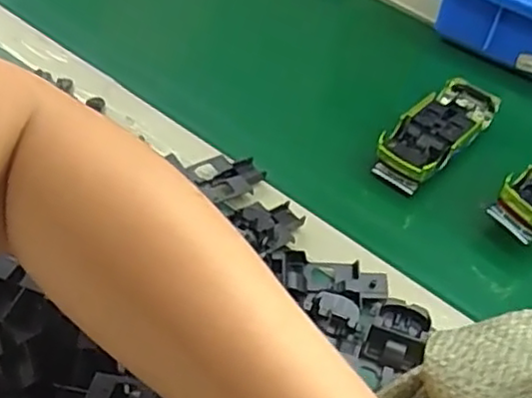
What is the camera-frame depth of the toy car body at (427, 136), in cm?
57.6
